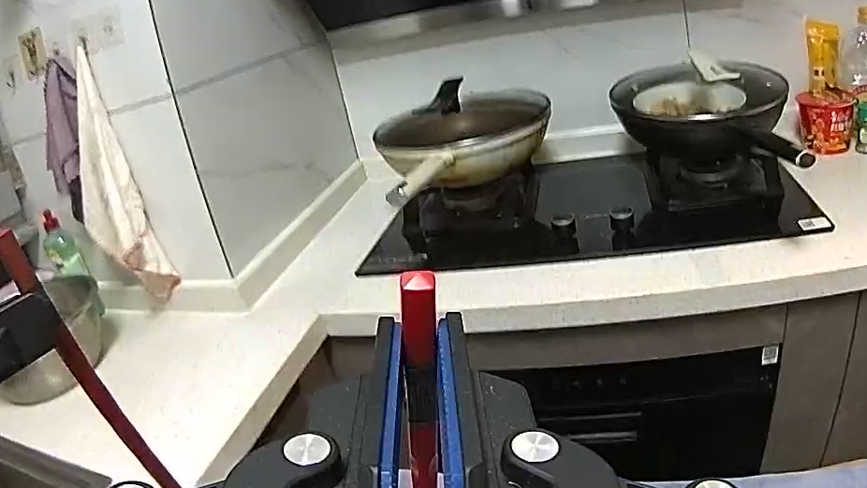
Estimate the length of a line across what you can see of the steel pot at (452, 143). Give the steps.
Actual size ≈ 29.9 cm
Edge pixels: (378, 153), (550, 110)
Size in pixels = √((550 − 378)² + (153 − 110)²) = 177 px
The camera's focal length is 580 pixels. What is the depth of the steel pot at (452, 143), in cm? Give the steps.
Depth = focal length × actual size / size in pixels = 580 × 29.9 / 177 = 98.0 cm
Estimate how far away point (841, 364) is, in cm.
67.4
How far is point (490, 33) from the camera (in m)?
1.206
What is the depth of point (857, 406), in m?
0.688
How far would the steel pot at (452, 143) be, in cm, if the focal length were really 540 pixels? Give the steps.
Depth = focal length × actual size / size in pixels = 540 × 29.9 / 177 = 91.2 cm
